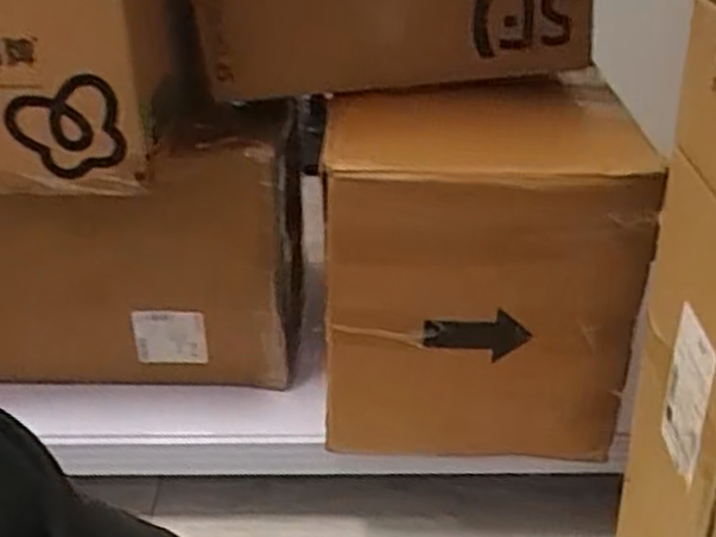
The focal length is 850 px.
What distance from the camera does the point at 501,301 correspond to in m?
0.799

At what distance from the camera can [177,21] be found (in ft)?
2.827

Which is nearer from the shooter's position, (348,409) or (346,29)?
(348,409)

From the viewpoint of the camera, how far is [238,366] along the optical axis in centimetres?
99.4

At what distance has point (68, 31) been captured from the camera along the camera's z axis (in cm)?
70.4

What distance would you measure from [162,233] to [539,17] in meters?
0.436

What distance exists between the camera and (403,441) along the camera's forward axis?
900 mm

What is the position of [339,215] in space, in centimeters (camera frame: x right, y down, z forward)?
(-1.7, -4.8, 77.5)

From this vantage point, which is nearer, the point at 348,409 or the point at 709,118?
the point at 709,118

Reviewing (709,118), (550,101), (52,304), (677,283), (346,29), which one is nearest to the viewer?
(709,118)

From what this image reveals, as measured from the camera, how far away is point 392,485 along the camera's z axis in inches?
41.64

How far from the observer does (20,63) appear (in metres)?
0.723

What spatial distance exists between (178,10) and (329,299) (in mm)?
331

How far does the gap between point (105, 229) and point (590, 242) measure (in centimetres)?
50.2

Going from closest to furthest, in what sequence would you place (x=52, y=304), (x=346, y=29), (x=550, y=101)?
(x=550, y=101) → (x=52, y=304) → (x=346, y=29)

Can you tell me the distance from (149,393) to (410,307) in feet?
1.172

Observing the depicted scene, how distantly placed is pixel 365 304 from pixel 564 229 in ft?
0.649

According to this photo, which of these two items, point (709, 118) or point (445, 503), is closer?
point (709, 118)

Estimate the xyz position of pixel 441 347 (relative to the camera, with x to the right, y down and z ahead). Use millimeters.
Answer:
(81, 77, 826)

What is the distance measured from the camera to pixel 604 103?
2.767 ft

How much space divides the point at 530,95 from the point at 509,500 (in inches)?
19.08

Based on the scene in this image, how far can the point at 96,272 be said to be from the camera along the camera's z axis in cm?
94.2

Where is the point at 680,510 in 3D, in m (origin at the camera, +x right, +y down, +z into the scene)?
(0.288, 0.216, 0.752)
